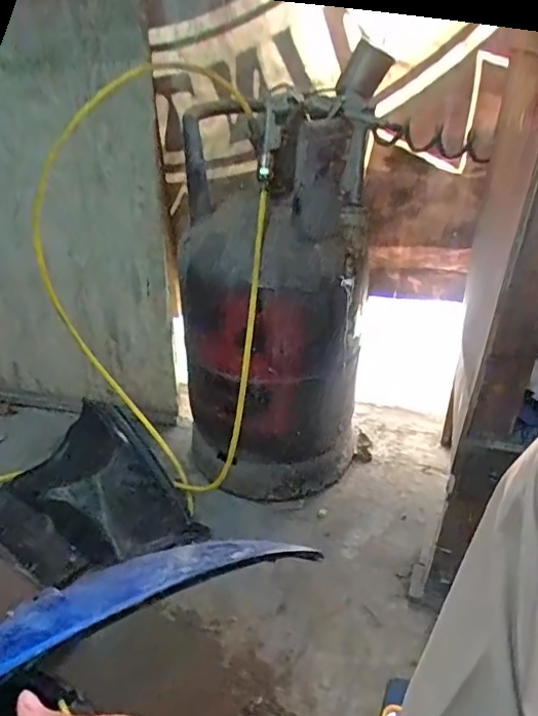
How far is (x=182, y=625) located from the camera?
0.78m

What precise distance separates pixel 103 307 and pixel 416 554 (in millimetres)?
697

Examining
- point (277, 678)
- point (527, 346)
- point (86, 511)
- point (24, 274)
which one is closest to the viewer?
point (527, 346)

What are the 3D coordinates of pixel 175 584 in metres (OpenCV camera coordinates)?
(-0.083, 0.201, 0.508)

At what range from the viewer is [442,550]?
0.76m

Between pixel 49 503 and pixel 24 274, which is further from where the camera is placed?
pixel 24 274

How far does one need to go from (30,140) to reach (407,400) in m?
0.87

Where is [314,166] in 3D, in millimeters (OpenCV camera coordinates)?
(57, -239, 717)

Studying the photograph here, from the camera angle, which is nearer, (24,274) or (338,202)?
(338,202)

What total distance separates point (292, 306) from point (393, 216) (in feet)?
0.96

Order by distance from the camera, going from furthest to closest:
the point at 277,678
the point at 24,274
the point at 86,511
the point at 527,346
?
the point at 24,274 → the point at 86,511 → the point at 277,678 → the point at 527,346

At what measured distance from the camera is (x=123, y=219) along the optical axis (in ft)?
3.27

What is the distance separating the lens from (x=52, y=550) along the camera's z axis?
87.9 centimetres

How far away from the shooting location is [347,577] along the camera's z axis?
0.84 meters

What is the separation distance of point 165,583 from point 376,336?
29.01 inches

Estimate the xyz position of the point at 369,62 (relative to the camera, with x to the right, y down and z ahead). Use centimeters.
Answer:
(12.7, -37.7, 72.9)

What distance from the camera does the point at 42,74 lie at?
95.7 cm

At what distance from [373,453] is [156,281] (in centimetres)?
51.4

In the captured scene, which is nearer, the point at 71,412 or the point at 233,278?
the point at 233,278

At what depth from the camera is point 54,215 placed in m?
1.00

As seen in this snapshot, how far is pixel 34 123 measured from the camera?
3.289 feet

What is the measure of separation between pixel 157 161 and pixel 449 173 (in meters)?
0.50

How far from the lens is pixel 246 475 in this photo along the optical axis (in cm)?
94.4
